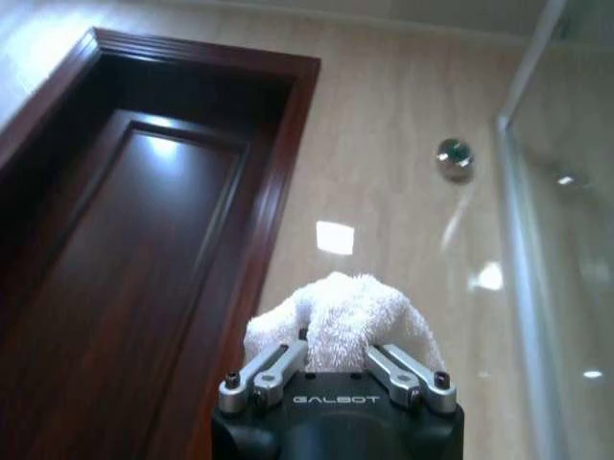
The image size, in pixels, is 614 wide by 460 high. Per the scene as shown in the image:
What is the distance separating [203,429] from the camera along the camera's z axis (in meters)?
0.464
